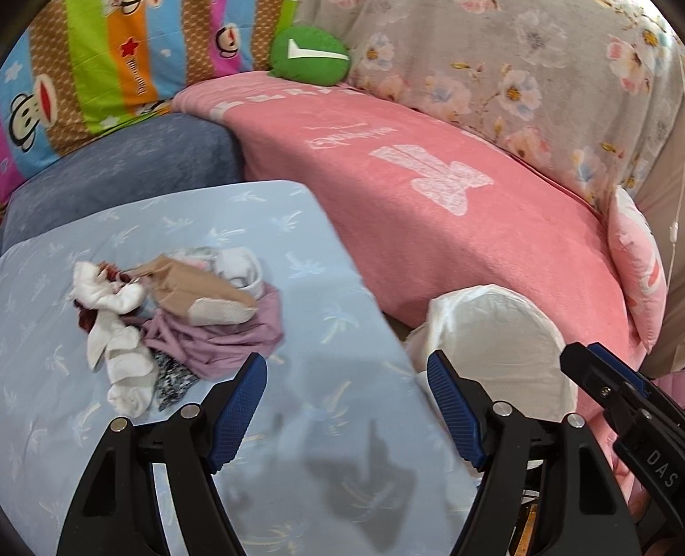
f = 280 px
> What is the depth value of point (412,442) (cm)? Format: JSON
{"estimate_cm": 21.0}
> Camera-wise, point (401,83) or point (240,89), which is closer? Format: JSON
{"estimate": "point (240,89)"}
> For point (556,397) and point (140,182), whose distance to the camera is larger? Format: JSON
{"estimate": "point (140,182)"}
